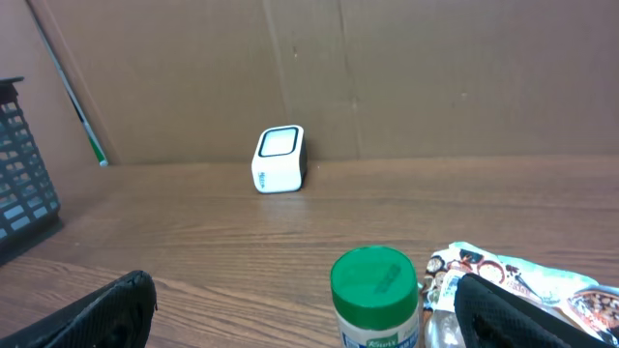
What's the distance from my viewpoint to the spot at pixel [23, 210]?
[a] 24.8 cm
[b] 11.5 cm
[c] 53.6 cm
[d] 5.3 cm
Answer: [c]
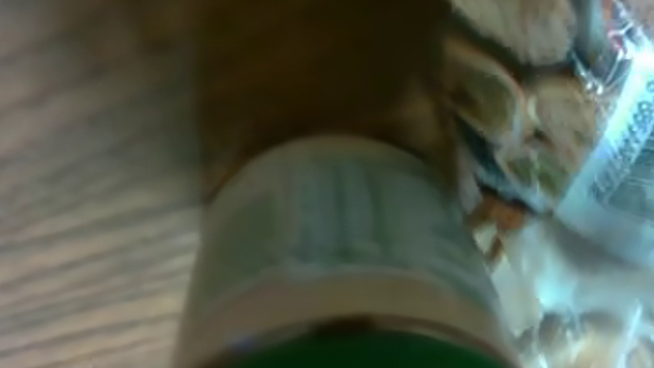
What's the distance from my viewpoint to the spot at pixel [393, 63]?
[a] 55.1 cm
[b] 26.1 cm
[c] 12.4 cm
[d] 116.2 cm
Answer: [c]
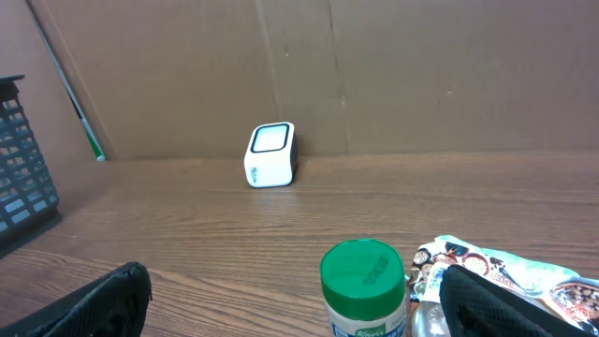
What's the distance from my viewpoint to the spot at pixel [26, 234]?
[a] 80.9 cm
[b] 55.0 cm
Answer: [b]
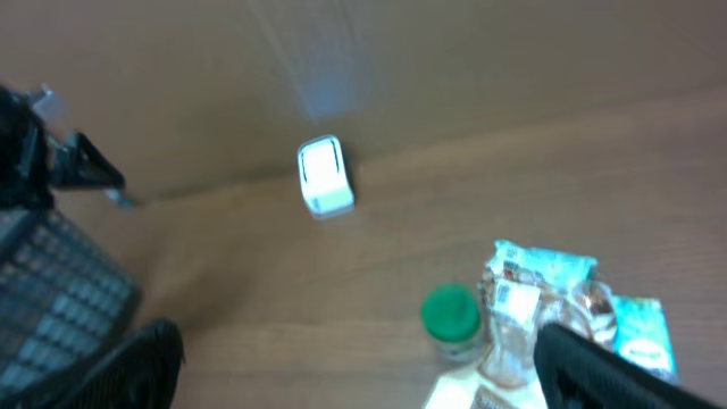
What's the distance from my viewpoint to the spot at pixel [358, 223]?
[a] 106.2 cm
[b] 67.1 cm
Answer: [b]
